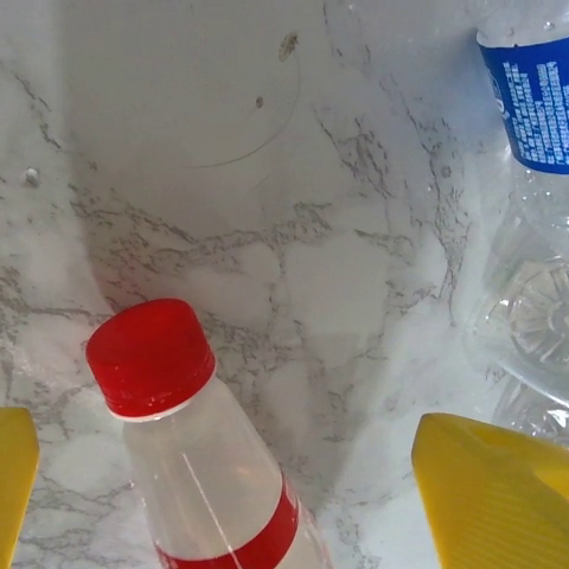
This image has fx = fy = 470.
> Against the red cap seen at (x=149, y=356), is the blue-labelled bottle seen at (x=544, y=107) positioned right or left in this shot?
Right.
> Which vertical direction in the image is the red cap seen at (x=149, y=356) from the blue-labelled bottle seen at (x=544, y=107)? Answer up or down.
Down.
> From what you can see, is the red cap seen at (x=149, y=356) narrow enough to fit between fingers opened to 0.01 m? (Y/N)
N.
